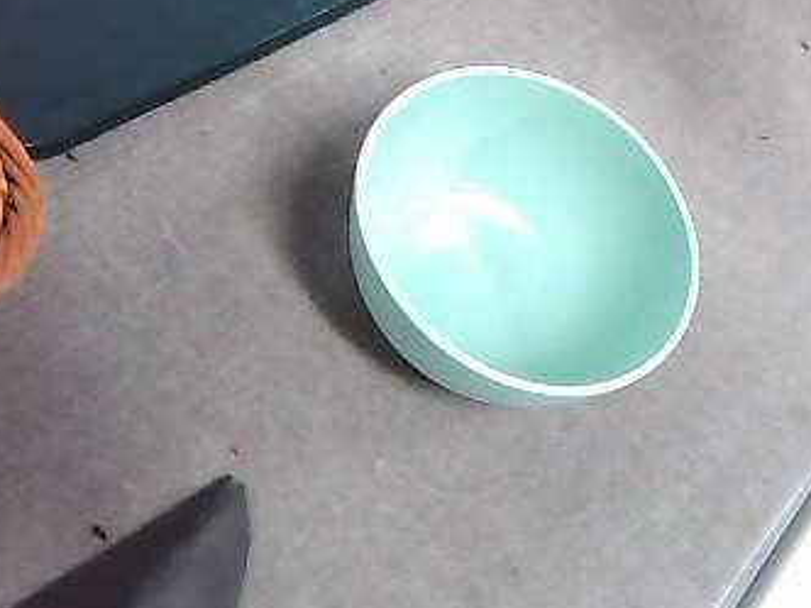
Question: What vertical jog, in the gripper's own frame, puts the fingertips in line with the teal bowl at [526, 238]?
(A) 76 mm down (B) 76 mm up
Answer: A

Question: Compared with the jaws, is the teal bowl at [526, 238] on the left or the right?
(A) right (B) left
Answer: B

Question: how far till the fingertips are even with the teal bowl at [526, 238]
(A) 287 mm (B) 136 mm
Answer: A

